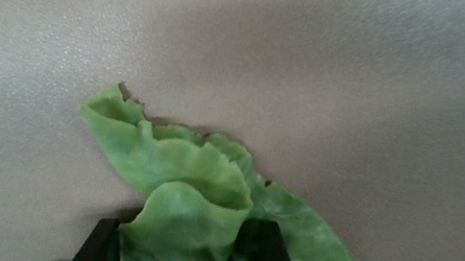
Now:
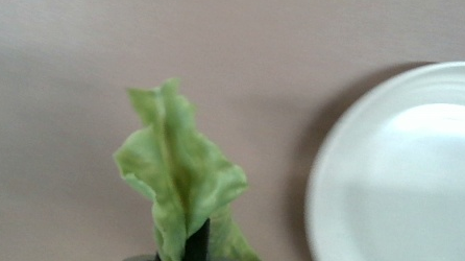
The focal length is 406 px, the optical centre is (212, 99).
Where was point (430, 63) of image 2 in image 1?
out of view
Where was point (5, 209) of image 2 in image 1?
out of view
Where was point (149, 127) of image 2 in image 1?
moved
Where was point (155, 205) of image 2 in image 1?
moved
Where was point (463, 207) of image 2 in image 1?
out of view
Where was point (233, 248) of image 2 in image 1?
moved
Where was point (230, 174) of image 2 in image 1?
moved
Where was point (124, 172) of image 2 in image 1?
moved
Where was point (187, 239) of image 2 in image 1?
on the gripper
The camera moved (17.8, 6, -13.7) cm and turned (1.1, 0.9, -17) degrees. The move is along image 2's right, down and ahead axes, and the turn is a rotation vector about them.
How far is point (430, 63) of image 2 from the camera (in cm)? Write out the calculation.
In image 1: out of view, so can't triangulate
Depth by eye ≈ 27.7 cm
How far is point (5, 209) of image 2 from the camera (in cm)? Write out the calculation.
In image 1: out of view, so can't triangulate
Depth by eye ≈ 29.8 cm
